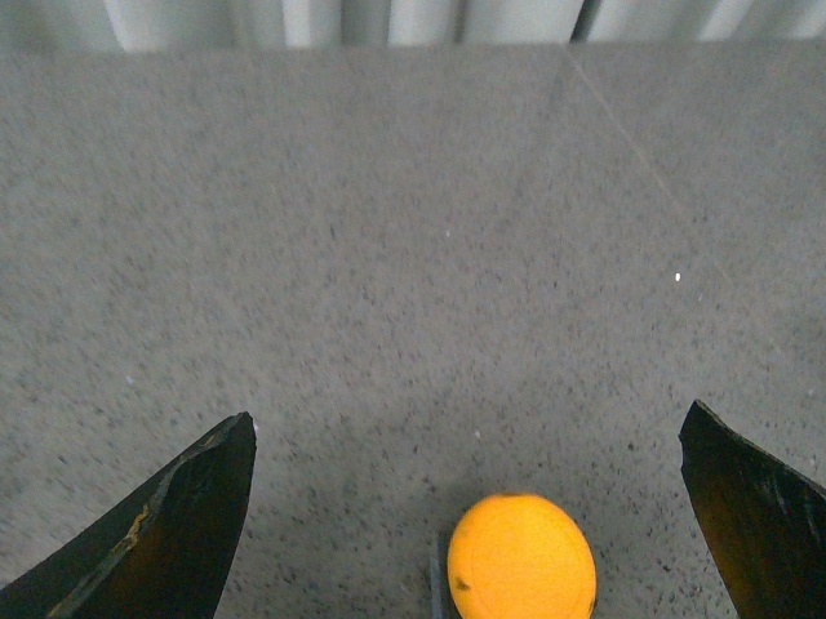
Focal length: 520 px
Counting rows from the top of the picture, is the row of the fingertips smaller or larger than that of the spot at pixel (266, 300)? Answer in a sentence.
The row number is larger for the fingertips.
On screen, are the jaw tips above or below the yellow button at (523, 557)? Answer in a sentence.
The jaw tips appear above the yellow button at (523, 557) in the picture.
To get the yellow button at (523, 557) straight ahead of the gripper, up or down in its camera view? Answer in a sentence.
The gripper, to aim squarely at the yellow button at (523, 557), must move in the image down.
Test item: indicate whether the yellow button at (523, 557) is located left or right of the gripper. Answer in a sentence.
Compared with the jaws, the yellow button at (523, 557) is off to the right.
